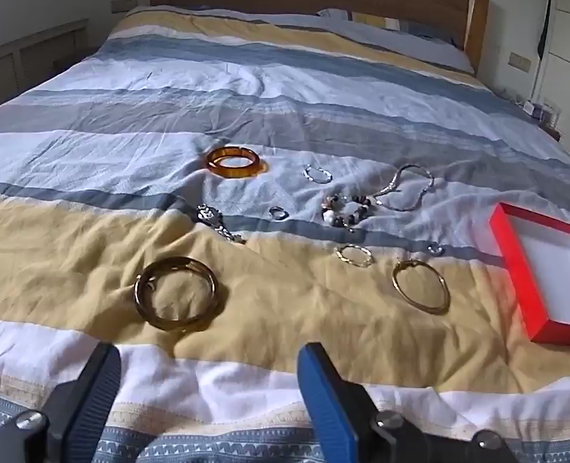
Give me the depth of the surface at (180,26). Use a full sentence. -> Seen from the camera, the surface at (180,26) lies at a depth of 131.9 cm.
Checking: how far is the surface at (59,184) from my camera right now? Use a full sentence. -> The distance between the camera and the surface at (59,184) comes out to 40.6 cm.
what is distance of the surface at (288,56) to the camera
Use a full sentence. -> The distance between the camera and the surface at (288,56) comes out to 115.3 cm.
